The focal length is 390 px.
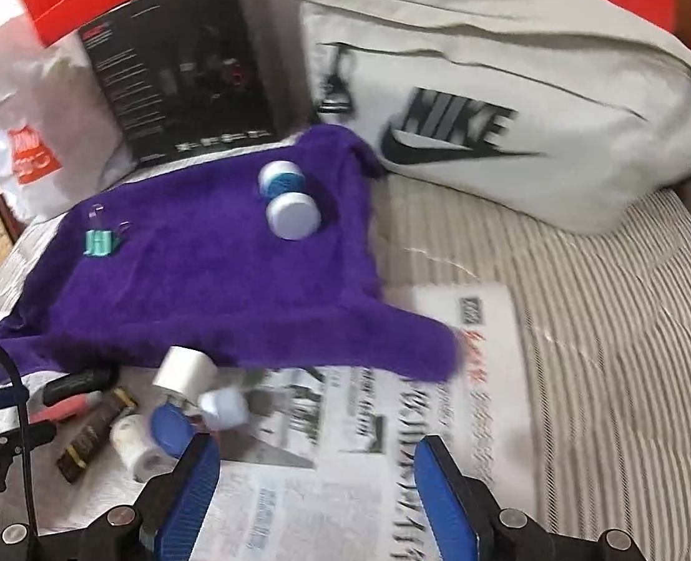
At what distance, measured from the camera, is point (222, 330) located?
0.214 meters

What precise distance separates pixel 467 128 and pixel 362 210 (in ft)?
0.352

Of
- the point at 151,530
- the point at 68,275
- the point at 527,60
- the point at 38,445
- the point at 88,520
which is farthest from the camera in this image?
the point at 68,275

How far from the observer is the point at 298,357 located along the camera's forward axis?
8.70 inches

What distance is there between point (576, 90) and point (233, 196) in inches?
12.37

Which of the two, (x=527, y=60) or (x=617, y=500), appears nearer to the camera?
(x=617, y=500)

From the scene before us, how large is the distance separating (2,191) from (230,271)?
49.5 centimetres

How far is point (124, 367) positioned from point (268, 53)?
37.6cm

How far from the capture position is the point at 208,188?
365 mm

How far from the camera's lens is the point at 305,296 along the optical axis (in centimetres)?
26.0

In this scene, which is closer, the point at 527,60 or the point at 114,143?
the point at 527,60

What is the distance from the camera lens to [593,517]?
0.140 meters

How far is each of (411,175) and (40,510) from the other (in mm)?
407

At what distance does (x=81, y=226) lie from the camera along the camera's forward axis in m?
0.365

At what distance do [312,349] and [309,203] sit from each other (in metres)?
0.119

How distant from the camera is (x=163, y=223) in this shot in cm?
35.6

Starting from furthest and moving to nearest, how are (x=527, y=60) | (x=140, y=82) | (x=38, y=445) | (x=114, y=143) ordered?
(x=114, y=143) → (x=140, y=82) → (x=527, y=60) → (x=38, y=445)

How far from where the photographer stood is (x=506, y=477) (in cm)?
16.2

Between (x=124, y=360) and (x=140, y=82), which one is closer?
(x=124, y=360)

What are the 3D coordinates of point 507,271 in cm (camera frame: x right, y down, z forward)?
(11.7, -1.0, 26.2)

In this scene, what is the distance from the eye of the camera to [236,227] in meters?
0.326

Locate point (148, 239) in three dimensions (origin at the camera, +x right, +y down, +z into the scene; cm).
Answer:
(-19.0, -4.6, 34.1)

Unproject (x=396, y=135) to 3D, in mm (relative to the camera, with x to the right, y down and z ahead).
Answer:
(44, -125, 312)
